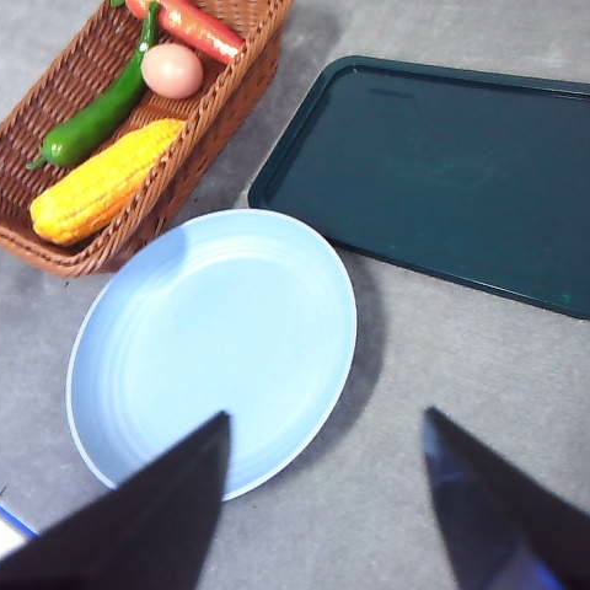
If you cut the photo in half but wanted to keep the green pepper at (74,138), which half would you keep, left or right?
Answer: left
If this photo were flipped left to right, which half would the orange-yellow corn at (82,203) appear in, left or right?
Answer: right
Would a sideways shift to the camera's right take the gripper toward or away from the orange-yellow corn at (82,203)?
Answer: away from
